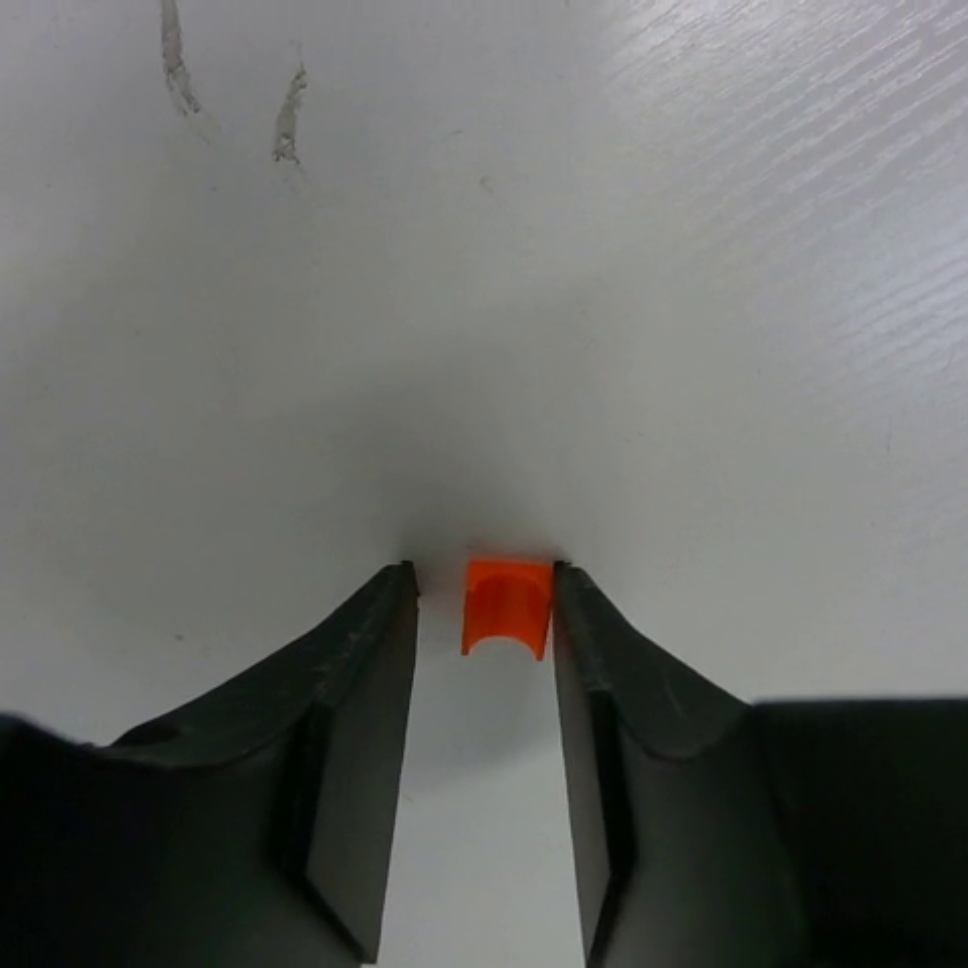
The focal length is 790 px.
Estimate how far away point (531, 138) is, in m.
0.111
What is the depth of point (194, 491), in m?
0.140
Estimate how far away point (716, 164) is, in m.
0.112
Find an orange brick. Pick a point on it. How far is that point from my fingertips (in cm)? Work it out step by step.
Where the fingertips would meet: pixel (482, 583), depth: about 14.9 cm
Orange brick: pixel (507, 603), depth: about 14.8 cm
Forward = object depth - fingertip depth = 14.8 - 14.9 = -0.1 cm
Right of the fingertips: about 0.5 cm
Down from the fingertips: about 0.4 cm
Total distance = sqrt(forward^2 + right^2 + down^2) = sqrt((-0.1)^2 + 0.5^2 + 0.4^2) = 0.6 cm
